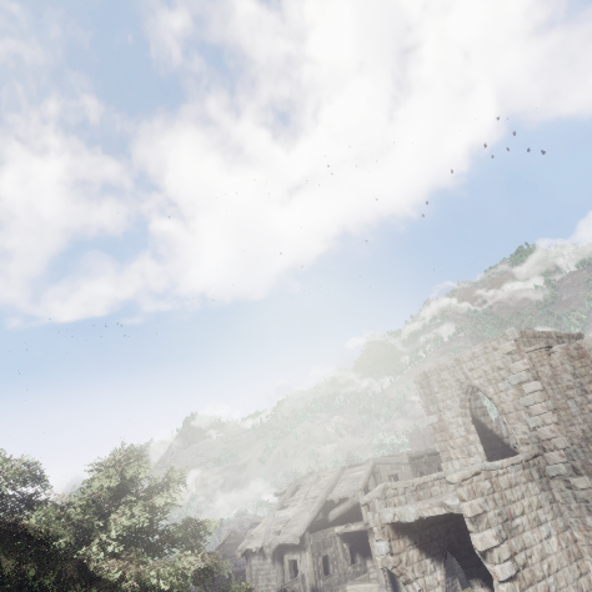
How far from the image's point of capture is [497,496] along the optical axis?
1354 cm

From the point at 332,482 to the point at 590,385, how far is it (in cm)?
1617

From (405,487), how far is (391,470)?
978cm

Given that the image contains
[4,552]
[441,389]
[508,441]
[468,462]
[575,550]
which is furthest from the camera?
[508,441]

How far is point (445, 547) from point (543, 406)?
642cm

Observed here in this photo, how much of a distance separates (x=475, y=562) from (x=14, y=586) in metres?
15.4

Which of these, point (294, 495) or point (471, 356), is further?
point (294, 495)

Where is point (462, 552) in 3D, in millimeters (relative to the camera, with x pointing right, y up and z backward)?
(6286, -9650, -15628)

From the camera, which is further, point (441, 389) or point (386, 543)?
point (441, 389)

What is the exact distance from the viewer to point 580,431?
1479 cm

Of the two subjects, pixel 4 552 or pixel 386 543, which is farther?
pixel 386 543

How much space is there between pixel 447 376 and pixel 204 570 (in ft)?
41.8

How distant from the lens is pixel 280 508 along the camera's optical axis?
2763cm

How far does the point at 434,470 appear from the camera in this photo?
25.9m

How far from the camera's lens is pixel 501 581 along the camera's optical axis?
11978 millimetres

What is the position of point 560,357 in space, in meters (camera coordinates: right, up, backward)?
(10.19, -2.39, -15.53)

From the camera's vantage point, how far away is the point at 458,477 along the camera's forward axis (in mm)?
13030

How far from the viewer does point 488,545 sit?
12.2 metres

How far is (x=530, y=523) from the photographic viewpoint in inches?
539

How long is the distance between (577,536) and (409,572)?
6076mm

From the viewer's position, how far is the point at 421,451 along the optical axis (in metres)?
26.0

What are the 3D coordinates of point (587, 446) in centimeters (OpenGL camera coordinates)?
(1041, -537, -1457)

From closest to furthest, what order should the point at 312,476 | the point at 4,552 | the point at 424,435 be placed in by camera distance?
the point at 4,552, the point at 312,476, the point at 424,435
